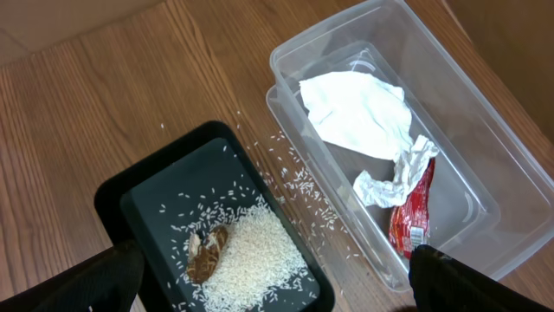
Q1. If the gripper were to line up with the red wrapper at column 409, row 230, would it shift left or right?
A1. Right

Q2. Which way must you shift to be aligned with the black tray at column 170, row 178: left or right?
A2. Left

Q3. The red wrapper at column 409, row 230 — how far ahead of the fingertips along the approach axis?
A3. Around 21.0cm

